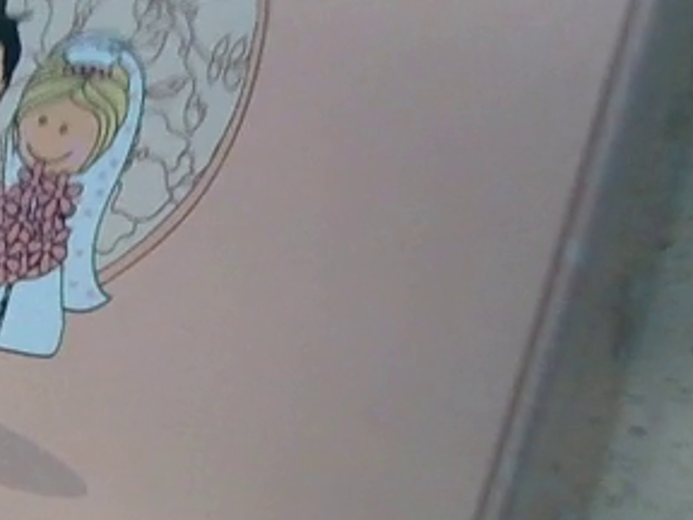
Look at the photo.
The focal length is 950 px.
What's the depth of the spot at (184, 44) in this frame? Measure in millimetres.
190 millimetres
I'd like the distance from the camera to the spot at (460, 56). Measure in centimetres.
16.6 centimetres
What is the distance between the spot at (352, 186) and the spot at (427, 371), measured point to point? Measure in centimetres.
3.6 centimetres
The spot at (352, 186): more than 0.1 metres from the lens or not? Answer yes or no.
yes
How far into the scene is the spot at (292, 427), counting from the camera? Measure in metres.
0.155 metres
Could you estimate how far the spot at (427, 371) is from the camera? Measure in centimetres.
15.0 centimetres
